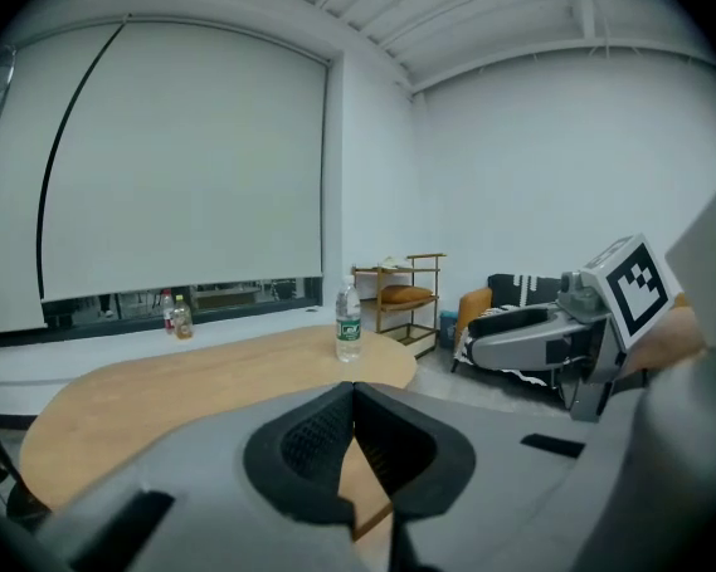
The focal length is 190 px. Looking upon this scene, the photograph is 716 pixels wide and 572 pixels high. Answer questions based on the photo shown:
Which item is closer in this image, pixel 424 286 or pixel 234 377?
pixel 234 377

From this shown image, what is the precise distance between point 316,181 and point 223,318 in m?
1.14

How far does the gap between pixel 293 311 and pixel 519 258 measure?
1.84 m

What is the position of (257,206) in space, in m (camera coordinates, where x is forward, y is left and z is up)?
(1.024, 0.605, 0.484)

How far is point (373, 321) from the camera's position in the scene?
1444mm

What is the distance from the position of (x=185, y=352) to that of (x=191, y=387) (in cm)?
24.0

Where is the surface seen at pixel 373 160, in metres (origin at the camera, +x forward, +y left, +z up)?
(1.342, -0.121, 0.989)

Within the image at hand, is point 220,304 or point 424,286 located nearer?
point 220,304

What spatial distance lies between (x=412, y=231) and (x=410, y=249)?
17.3cm

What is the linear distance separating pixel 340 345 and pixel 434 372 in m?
1.04

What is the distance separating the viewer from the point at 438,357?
1.44m

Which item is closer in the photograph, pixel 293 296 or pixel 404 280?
pixel 293 296

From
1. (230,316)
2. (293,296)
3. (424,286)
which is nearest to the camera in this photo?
(230,316)

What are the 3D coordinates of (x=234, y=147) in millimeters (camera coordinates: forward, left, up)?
(870, 727, 834)

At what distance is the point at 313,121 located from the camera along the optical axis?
3.904 feet

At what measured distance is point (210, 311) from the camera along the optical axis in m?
1.02

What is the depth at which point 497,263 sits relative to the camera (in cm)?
144.9

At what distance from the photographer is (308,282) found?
1530 mm

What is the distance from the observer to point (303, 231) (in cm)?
125.2

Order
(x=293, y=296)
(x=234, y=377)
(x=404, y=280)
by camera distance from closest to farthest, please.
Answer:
(x=234, y=377)
(x=293, y=296)
(x=404, y=280)

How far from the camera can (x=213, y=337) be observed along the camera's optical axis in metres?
0.77

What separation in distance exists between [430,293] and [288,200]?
1.21 metres

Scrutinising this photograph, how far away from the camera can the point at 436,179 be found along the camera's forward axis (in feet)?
5.76
